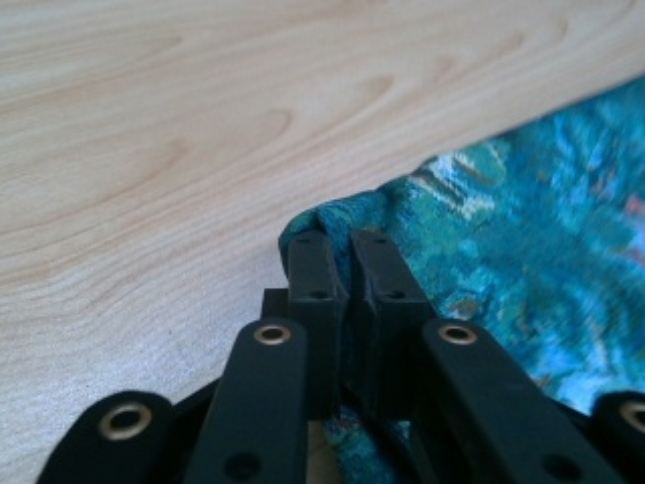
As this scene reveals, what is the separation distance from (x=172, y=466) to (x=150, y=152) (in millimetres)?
117

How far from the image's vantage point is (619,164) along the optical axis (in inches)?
6.29

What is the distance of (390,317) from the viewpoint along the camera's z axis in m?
0.075

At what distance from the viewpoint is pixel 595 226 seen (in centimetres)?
13.8

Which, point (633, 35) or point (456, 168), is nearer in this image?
point (456, 168)

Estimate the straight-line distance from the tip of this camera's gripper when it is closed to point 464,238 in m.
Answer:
0.035

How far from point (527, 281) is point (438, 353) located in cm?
5.6

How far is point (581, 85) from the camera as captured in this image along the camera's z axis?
20.6cm

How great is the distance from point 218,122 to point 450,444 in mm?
134

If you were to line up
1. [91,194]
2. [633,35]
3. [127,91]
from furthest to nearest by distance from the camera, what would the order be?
[633,35]
[127,91]
[91,194]

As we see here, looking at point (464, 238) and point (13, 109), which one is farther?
point (13, 109)

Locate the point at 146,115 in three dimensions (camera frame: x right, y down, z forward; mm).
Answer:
(-65, -46, 157)

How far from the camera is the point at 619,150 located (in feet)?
0.539

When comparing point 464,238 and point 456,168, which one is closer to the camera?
point 464,238

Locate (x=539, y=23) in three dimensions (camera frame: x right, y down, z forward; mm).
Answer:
(113, -115, 235)

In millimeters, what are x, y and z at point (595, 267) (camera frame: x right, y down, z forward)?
(82, 8, 137)

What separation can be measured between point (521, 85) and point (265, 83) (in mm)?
114

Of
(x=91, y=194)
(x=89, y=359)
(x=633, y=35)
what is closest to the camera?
(x=89, y=359)

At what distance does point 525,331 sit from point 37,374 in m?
0.115

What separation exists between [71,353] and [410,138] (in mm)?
134

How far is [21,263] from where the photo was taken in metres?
0.117

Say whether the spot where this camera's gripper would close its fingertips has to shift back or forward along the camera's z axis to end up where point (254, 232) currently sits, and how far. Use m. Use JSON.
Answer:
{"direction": "forward", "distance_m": 0.021}

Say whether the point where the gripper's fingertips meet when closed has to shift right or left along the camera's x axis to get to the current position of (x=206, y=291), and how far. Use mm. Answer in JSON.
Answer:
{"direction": "left", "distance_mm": 35}

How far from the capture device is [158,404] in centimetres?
5.9

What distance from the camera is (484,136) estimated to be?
17.6 centimetres

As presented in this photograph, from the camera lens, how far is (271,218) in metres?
0.138

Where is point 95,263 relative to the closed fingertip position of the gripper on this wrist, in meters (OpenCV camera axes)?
(-0.067, -0.002, 0.007)
